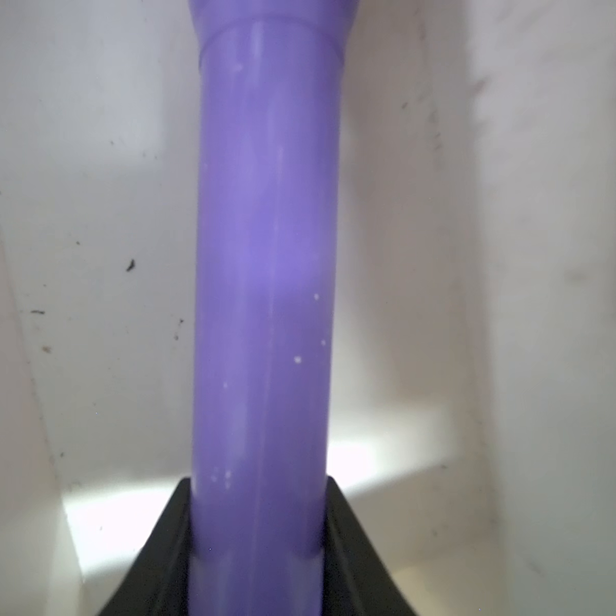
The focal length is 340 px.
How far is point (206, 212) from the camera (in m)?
0.076
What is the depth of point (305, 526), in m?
0.071
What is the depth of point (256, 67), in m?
0.070
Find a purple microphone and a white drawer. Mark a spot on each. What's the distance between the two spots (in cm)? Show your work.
Purple microphone: pixel (266, 267), depth ≈ 7.1 cm
White drawer: pixel (107, 212), depth ≈ 11.4 cm
Difference across the image ≈ 5.6 cm
Depth difference = 11.4 - 7.1 = 4.3 cm
Straight-line distance = √(difference across the image² + depth difference²) = √(5.6² + 4.3²) = 7.1 cm
